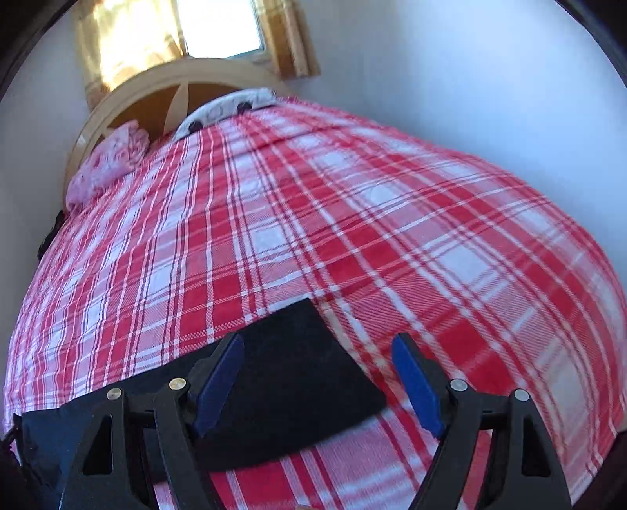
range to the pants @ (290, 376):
162 millimetres.
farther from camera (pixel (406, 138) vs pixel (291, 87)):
Pixel (291, 87).
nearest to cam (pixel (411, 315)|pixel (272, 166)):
Pixel (411, 315).
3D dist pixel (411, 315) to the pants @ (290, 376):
105 millimetres.
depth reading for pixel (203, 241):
328 millimetres.
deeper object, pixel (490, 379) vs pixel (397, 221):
Pixel (397, 221).
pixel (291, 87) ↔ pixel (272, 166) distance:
1315 millimetres.
